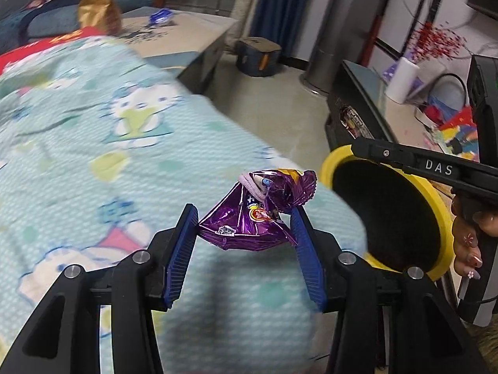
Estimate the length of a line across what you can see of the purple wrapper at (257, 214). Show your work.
Physical size ≈ 4.1 cm
Edges: (256, 250), (259, 171)
Apparent size = √((259 - 256)² + (250 - 171)²) = 79 px
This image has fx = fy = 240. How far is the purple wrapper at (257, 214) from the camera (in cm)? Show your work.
Distance from the camera = focal length × physical size / apparent size = 240 × 4.1 / 79 = 12.5 cm
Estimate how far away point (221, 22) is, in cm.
128.7
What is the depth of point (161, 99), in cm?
26.4
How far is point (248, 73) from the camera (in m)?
1.75
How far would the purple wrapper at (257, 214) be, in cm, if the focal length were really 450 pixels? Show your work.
Distance from the camera = focal length × physical size / apparent size = 450 × 4.1 / 79 = 23.4 cm
